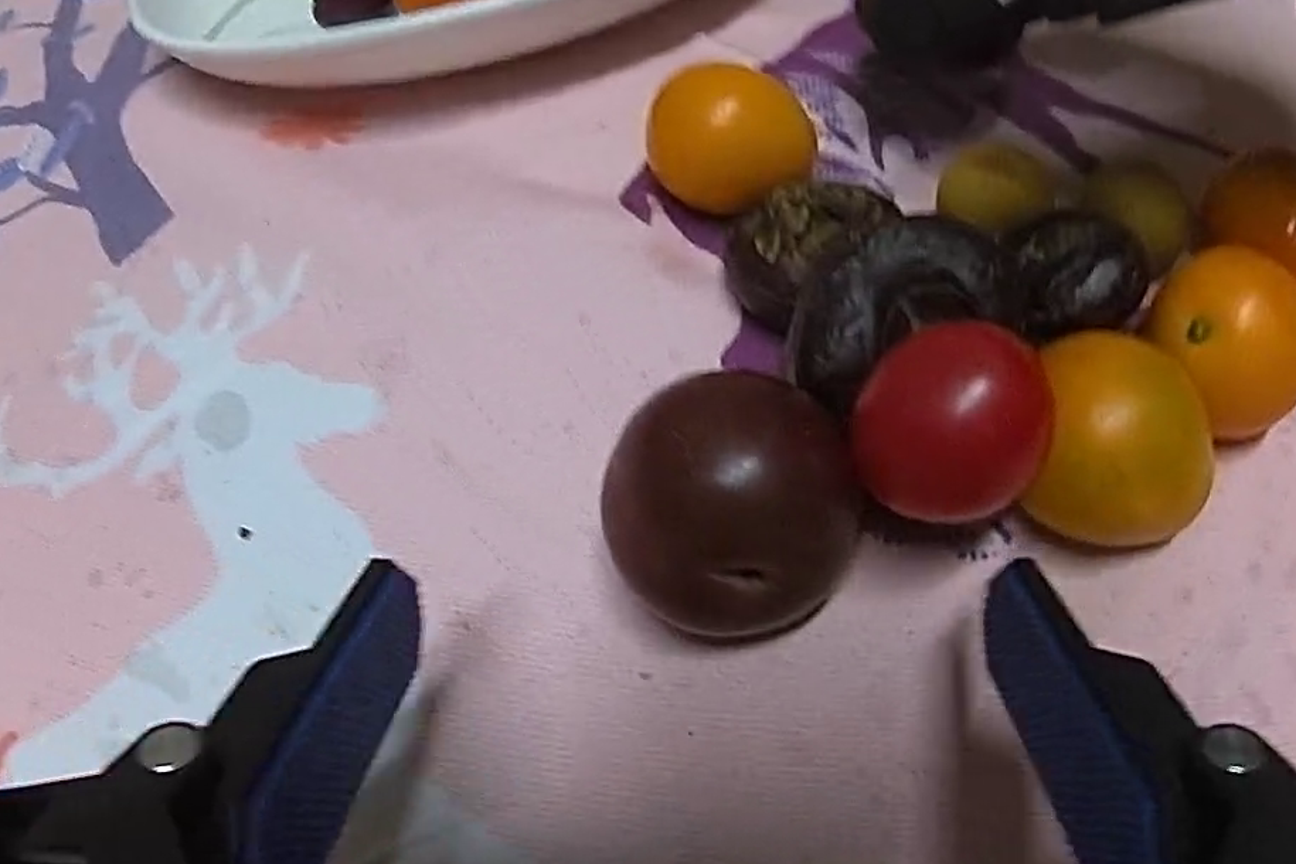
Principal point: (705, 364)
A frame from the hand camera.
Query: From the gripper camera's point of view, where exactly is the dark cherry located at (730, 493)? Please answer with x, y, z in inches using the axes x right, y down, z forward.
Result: [0.2, 0.8, 4.7]
